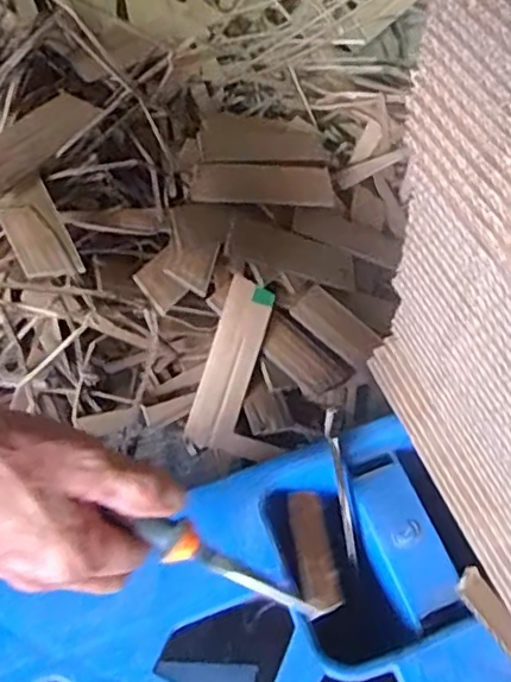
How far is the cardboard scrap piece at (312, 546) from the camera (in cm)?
35.3
